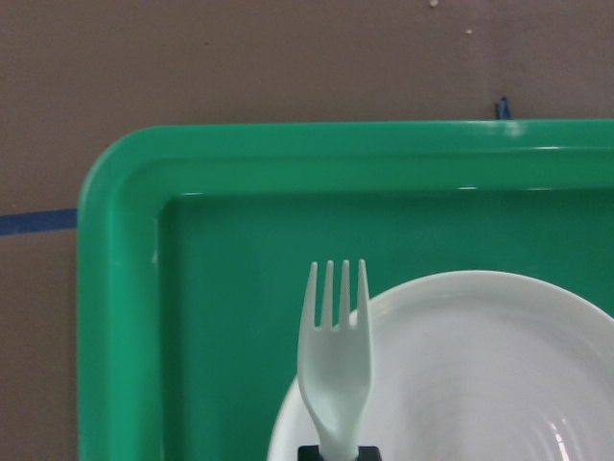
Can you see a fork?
Yes.
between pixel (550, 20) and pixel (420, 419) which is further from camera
Pixel (550, 20).
